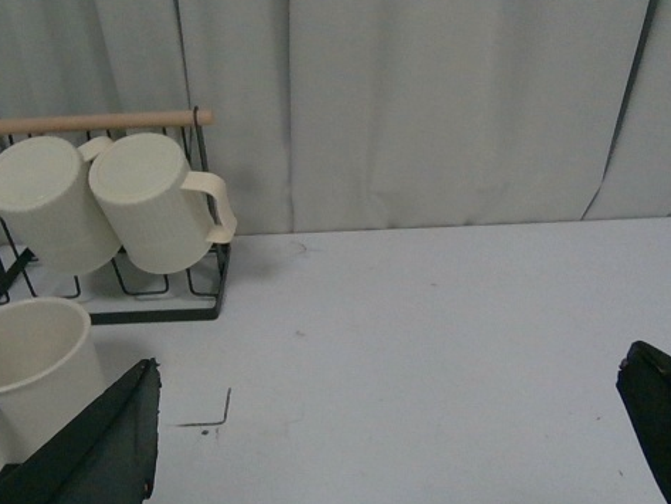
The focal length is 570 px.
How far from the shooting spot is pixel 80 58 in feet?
1.677

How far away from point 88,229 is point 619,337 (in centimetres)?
46.2

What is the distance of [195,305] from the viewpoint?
541mm

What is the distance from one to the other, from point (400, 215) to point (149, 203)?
315 millimetres

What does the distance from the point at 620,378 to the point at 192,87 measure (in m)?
0.496

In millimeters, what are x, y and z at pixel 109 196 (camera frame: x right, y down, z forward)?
(-170, -42, 419)

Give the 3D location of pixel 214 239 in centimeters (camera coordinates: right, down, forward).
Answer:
(-10.5, -1.1, 49.1)

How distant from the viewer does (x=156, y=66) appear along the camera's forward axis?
0.512m

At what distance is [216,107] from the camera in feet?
1.792

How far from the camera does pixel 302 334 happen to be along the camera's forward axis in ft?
1.673

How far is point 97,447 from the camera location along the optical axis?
0.076 meters

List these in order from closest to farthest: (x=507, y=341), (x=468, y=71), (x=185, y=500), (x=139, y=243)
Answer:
(x=185, y=500)
(x=139, y=243)
(x=507, y=341)
(x=468, y=71)

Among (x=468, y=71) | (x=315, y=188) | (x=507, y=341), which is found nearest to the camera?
(x=507, y=341)

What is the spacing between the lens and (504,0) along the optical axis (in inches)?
19.55

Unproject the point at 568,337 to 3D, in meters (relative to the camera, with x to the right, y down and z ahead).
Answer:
(0.205, 0.075, 0.503)

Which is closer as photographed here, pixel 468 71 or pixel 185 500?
pixel 185 500

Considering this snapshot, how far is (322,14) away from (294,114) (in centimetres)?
10.1

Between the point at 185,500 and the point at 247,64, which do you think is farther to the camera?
the point at 247,64

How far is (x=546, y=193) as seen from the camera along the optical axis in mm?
638

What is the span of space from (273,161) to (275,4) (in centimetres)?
15.9

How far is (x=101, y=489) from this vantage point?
3.06 inches

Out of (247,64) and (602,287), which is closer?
(247,64)

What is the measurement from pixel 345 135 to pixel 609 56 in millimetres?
260
